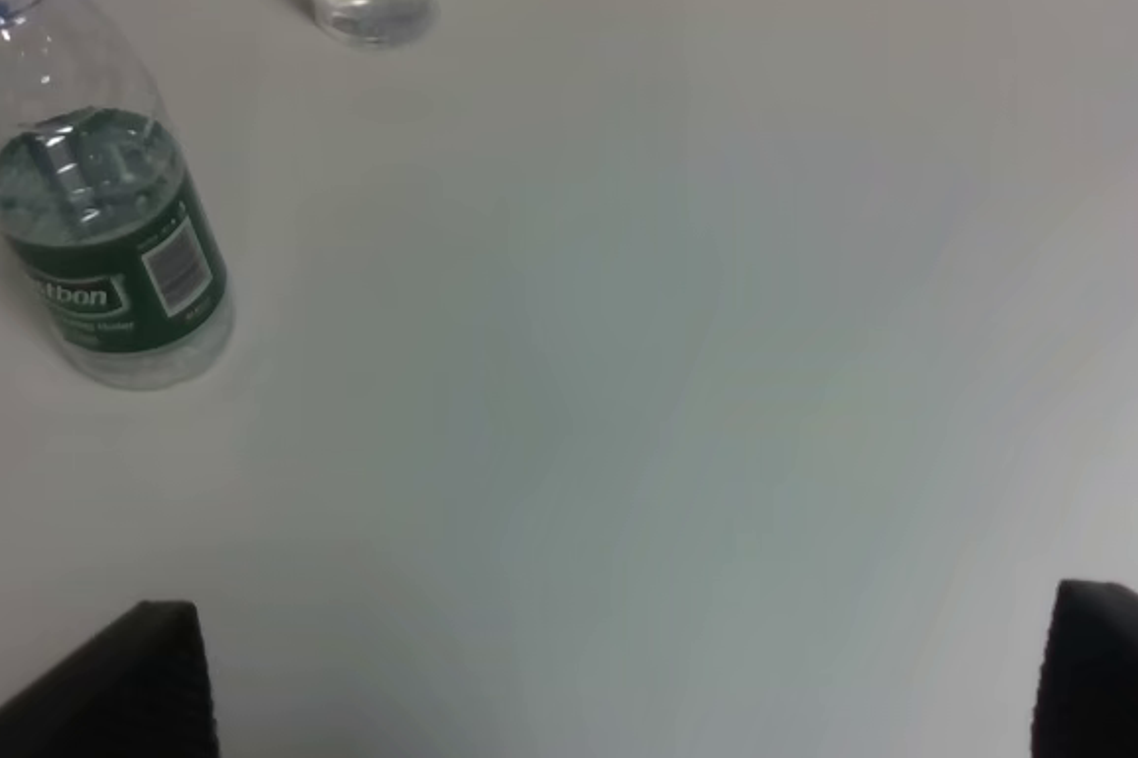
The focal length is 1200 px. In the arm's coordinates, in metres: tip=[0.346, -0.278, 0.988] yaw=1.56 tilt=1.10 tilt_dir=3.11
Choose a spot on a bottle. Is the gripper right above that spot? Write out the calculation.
Bottle: pixel (75, 158)
Where the gripper would land: below the picture
Offset right in the picture ≈ -0.134 m
Offset up in the picture ≈ 0.211 m
Picture right, in the arm's axes = (cos(yaw), sin(yaw)) = (cos(1.56), sin(1.56)) = (0.011, 1.000)
Picture up, in the arm's axes = (-sin(yaw), cos(yaw)) = (-1.000, 0.011)
Move = offset right × picture right + offset up × picture up = -0.134 × (0.011, 1.000) + 0.211 × (-1.000, 0.011) = (-0.212, -0.132) m
Target = tip + move = (0.346, -0.278) + (-0.212, -0.132) = (0.134, -0.410) m
Distance to move = √((-0.212)² + (-0.132)²) = 0.250 m
Lined up (within 0.02 m)? 0.250 ≥ 0.02, so no
